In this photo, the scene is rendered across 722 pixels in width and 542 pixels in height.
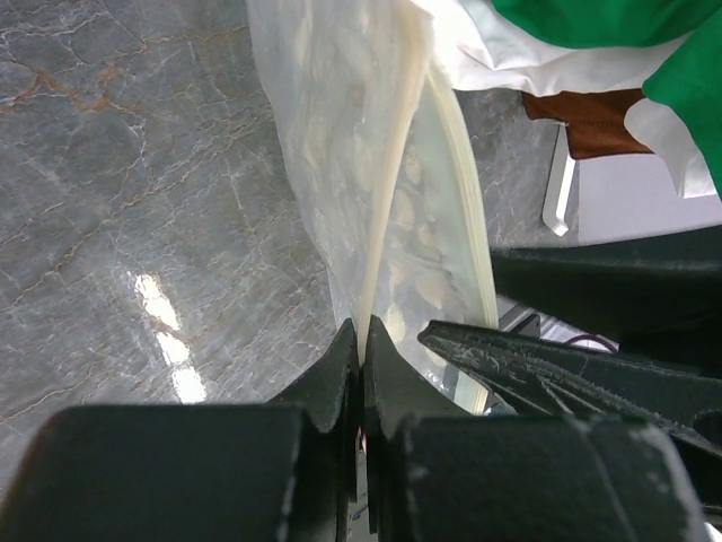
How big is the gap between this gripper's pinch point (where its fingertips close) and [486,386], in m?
0.046

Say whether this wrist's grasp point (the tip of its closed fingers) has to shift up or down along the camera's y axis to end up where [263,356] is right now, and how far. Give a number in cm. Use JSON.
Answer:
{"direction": "down", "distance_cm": 4.1}

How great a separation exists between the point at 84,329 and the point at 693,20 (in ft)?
1.323

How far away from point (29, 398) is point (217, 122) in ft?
0.590

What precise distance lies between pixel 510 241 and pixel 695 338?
414 mm

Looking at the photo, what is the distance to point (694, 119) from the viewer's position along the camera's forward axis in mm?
292

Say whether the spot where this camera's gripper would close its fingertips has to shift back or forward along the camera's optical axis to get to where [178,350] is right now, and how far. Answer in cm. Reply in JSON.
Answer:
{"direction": "forward", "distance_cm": 12.3}

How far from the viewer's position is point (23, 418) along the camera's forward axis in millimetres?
221

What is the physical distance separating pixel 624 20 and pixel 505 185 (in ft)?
0.753

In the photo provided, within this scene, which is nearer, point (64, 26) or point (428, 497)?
point (428, 497)

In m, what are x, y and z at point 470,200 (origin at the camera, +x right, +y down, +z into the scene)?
(0.034, -0.024, 0.147)

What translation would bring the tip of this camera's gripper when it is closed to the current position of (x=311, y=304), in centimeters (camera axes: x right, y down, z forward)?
(-4.1, 0.6, 19.2)

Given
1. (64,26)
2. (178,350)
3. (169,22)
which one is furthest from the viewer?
(178,350)

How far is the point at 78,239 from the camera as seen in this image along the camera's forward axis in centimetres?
22.5

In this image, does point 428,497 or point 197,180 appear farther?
point 197,180

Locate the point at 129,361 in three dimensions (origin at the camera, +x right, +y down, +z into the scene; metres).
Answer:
(-0.137, 0.051, 0.252)

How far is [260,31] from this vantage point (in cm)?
26.6

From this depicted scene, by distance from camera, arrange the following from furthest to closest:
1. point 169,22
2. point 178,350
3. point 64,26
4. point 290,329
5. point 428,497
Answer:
point 290,329 > point 178,350 > point 169,22 > point 64,26 > point 428,497

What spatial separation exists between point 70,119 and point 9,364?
0.123 m

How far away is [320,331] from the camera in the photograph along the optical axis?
0.351m

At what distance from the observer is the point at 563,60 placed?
37.0 cm

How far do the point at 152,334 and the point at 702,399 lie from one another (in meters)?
0.259

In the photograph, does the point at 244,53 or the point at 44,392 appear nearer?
the point at 44,392

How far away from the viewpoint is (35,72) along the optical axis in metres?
0.203

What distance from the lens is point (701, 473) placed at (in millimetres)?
118

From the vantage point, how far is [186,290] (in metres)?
0.270

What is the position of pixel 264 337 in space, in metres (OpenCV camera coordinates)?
(-0.073, 0.046, 0.315)
